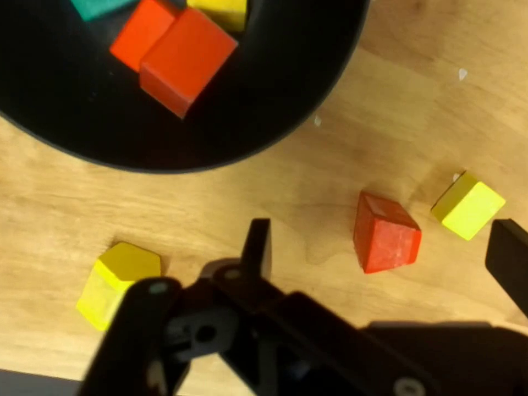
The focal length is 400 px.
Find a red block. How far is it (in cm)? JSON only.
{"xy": [389, 237], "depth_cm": 24.2}
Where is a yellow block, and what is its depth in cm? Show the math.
Position in the image: (469, 207)
Edges: (448, 228), (486, 184)
Apparent size = √((486 - 448)² + (228 - 184)²) = 58 px
Physical size ≈ 3.7 cm
Distance = focal length × physical size / apparent size = 400 × 3.7 / 58 = 25.5 cm
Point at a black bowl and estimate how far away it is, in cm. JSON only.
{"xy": [282, 82], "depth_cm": 20.0}
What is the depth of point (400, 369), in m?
0.072
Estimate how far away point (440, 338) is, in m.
0.092
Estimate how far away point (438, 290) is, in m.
0.320
